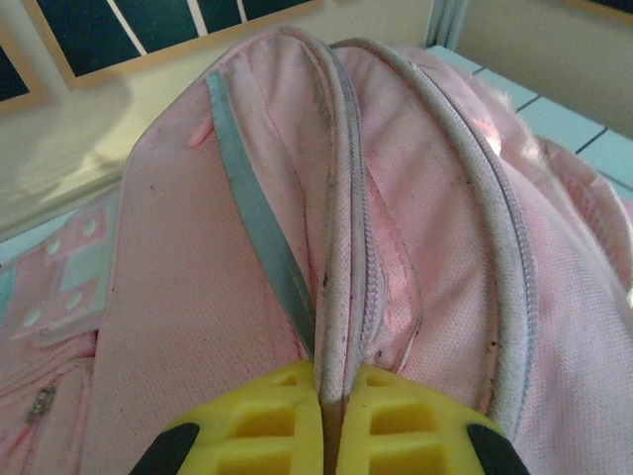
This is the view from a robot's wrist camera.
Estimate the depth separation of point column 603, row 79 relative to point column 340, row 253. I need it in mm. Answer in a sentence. Taking point column 340, row 253 as the reference, point column 603, row 79 is farther away by 456 millimeters.
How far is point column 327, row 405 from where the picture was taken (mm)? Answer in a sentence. In camera coordinates, point column 327, row 405 has a depth of 72 millimeters.
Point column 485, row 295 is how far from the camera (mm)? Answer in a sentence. The estimated depth of point column 485, row 295 from the camera is 97 millimeters.
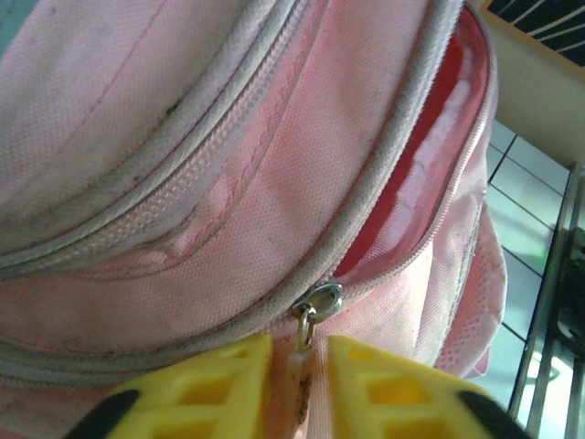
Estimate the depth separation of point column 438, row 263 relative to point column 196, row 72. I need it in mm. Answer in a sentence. Taking point column 196, row 72 as the reference, point column 438, row 263 is farther away by 71 millimeters.
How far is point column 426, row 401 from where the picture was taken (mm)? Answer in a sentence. In camera coordinates, point column 426, row 401 has a depth of 66 millimeters.
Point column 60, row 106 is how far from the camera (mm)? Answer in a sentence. The estimated depth of point column 60, row 106 from the camera is 73 millimeters.
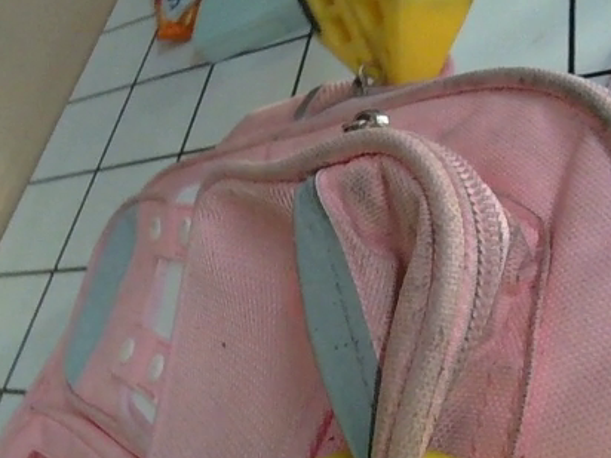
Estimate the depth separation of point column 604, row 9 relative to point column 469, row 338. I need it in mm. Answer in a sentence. Taking point column 469, row 338 as the reference, point column 604, row 9 is farther away by 256 millimeters.
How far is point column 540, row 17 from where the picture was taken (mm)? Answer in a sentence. In camera coordinates, point column 540, row 17 has a depth of 364 millimeters.
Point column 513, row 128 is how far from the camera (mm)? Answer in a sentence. The estimated depth of point column 513, row 128 from the camera is 121 millimeters.
